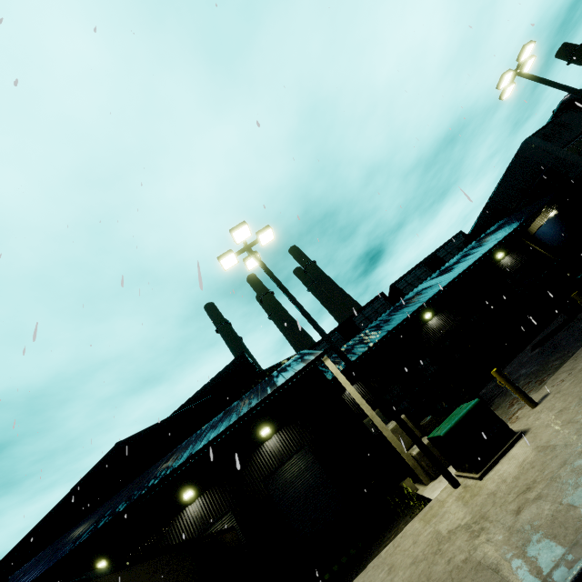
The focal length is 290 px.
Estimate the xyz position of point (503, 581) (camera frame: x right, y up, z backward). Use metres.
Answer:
(2.58, -3.54, -3.54)

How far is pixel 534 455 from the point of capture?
5527mm

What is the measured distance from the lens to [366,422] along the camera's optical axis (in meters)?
21.7

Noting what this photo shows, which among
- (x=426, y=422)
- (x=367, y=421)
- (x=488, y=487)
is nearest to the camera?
(x=488, y=487)

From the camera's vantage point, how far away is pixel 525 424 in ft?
23.3

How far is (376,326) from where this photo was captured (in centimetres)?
2270

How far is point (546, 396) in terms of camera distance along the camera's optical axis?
7.63 m

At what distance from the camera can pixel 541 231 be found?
26453mm

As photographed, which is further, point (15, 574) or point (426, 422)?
point (15, 574)

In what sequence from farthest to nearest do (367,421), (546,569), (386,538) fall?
(367,421) → (386,538) → (546,569)

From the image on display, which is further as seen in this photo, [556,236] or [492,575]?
[556,236]

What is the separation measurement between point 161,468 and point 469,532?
41.7ft

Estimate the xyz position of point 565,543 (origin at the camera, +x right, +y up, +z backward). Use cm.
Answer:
(314, -289, -333)

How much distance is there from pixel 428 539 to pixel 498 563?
8.01 ft

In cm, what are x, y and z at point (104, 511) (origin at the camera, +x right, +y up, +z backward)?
(-845, -997, -1316)

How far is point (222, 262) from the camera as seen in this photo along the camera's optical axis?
36.4ft

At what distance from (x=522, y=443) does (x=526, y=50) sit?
1793 centimetres

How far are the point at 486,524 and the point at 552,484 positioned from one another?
1239 millimetres

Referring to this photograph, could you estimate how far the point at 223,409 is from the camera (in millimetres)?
17562

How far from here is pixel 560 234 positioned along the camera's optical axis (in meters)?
25.3

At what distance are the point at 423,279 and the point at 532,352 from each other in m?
16.4

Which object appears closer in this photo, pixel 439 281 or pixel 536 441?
pixel 536 441

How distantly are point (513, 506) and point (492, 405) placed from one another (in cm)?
848
